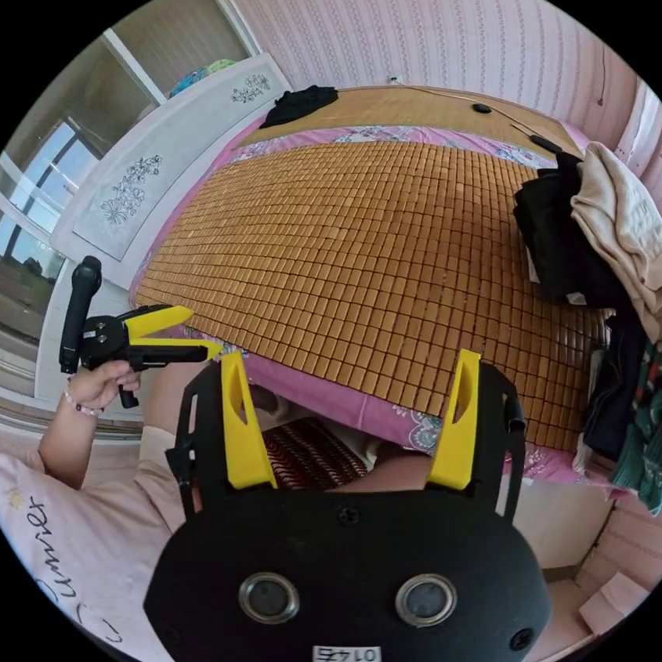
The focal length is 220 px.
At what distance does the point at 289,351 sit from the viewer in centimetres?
48.7

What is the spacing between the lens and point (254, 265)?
2.011ft

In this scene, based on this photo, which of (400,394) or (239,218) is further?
(239,218)

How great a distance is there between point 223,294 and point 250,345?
207 mm

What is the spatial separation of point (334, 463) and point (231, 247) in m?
0.82

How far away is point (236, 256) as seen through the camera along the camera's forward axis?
25.78 inches

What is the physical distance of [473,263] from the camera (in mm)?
423

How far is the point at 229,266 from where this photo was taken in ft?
2.13

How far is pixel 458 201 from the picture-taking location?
1.606ft

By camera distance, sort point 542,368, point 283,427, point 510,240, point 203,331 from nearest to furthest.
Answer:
1. point 542,368
2. point 510,240
3. point 203,331
4. point 283,427

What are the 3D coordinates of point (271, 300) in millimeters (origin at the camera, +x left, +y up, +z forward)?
(151, 78, 550)

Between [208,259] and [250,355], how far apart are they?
0.43 metres

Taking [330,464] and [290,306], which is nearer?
[290,306]

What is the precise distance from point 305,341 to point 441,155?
30.75 inches

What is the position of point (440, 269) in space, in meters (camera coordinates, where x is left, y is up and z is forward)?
(-0.238, 0.137, 0.440)

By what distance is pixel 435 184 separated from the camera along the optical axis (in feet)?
1.74

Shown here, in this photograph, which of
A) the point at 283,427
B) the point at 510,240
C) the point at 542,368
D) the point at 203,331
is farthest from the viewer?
the point at 283,427

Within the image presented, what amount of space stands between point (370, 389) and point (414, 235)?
0.38m

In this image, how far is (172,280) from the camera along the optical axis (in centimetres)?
76.1

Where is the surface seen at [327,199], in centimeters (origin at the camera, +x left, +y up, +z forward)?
(1.6, 40.9, 62.6)

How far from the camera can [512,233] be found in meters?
0.42

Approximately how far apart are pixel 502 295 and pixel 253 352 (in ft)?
1.91
